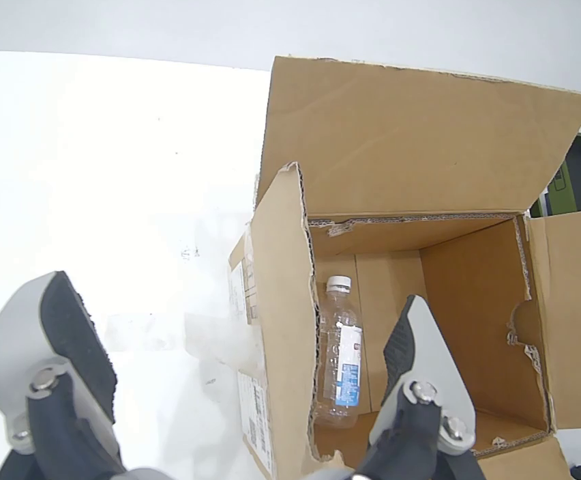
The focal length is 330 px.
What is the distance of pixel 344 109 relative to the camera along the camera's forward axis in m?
0.256

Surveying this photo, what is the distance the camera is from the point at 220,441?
36.8 centimetres

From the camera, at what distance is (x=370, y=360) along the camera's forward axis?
0.455 meters

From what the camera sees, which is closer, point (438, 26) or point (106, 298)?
point (106, 298)

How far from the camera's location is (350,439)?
344mm

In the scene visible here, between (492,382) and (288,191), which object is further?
(492,382)

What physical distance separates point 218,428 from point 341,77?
1.268 ft

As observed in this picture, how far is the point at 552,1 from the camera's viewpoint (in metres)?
2.080

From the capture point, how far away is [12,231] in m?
0.349

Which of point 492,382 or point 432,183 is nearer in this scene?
point 432,183

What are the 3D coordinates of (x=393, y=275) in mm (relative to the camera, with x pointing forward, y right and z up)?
(500, 151, -53)

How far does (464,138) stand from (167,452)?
449 mm

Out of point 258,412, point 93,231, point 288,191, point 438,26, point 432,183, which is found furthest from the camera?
point 438,26

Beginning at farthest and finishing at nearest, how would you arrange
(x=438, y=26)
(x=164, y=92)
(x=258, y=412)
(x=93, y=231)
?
(x=438, y=26)
(x=164, y=92)
(x=93, y=231)
(x=258, y=412)

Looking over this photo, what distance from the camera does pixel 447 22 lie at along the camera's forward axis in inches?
65.66

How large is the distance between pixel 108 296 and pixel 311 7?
1471 mm

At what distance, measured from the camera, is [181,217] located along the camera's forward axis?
0.423 m

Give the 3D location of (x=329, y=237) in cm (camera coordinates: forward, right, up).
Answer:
(36.5, 4.2, 0.2)

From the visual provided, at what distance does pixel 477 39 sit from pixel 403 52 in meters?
0.475

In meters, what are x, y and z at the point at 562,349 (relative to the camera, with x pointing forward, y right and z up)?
(0.353, 0.286, -0.113)

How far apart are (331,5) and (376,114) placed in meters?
1.465

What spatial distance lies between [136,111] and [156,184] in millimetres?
107

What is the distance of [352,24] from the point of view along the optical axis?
1.458 m
